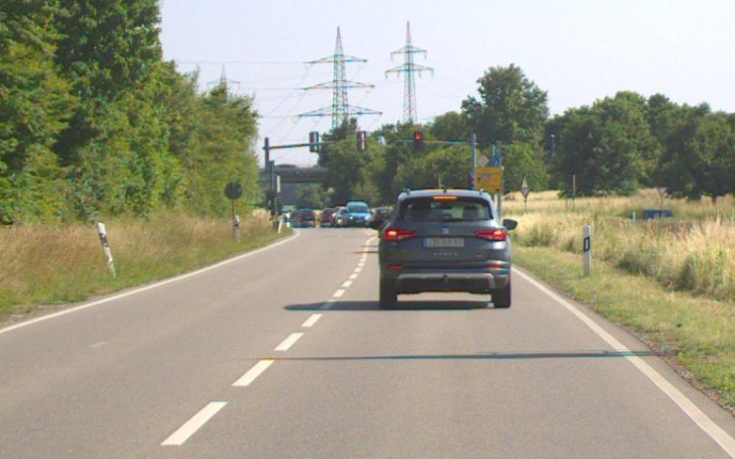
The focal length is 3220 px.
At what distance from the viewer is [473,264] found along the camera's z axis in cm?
4190

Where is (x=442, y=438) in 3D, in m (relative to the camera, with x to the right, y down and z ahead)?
(0.46, 1.26, 19.56)

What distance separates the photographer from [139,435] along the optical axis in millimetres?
19818

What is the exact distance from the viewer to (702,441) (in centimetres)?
1926

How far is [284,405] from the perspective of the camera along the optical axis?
74.2 ft

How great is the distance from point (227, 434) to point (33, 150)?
4824 centimetres

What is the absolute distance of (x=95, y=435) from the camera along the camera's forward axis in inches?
779

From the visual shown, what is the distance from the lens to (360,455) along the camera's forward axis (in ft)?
60.1

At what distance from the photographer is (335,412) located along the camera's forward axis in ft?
71.5

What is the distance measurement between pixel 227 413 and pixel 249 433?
1.74m

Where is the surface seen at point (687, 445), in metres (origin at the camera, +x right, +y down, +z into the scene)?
(1.89, 1.27, 19.02)

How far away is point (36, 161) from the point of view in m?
64.5

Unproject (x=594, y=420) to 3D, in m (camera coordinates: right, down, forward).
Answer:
(1.47, 1.23, 20.82)

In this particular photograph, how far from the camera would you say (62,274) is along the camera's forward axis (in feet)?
163
